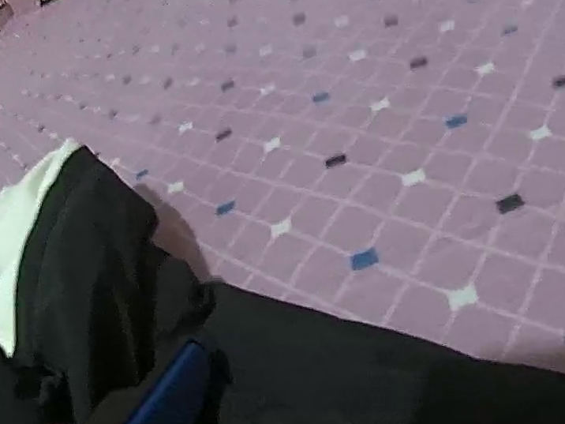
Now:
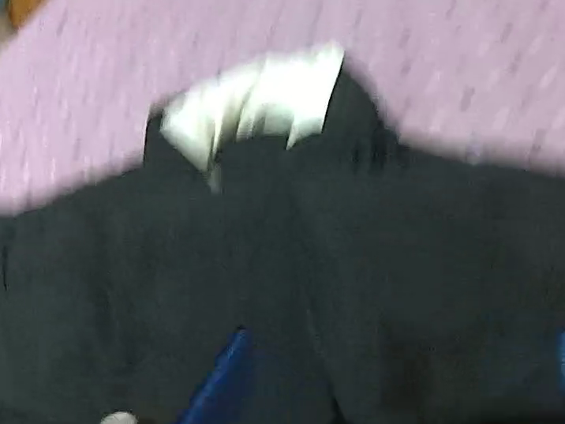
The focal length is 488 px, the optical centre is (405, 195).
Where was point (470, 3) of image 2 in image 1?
[326, 4]
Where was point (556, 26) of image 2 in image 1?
out of view
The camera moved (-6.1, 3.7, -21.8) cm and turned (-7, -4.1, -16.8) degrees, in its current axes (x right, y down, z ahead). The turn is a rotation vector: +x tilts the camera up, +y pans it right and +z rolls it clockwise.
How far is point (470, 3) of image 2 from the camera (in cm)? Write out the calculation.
Same point in image 1: (326, 4)
Lens distortion: too large to triangulate
Depth ≈ 53.4 cm
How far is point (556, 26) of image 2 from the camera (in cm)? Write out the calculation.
Same point in image 1: out of view, so can't triangulate
Depth ≈ 49.2 cm
